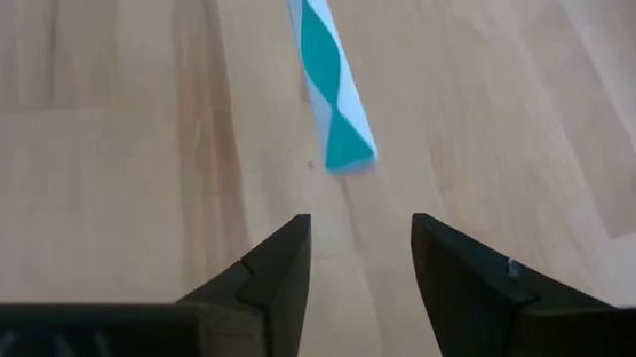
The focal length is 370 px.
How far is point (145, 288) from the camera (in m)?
0.14
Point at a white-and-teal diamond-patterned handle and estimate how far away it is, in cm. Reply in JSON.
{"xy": [347, 137], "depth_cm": 10.1}
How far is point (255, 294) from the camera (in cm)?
6.1
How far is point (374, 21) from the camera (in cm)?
20.9
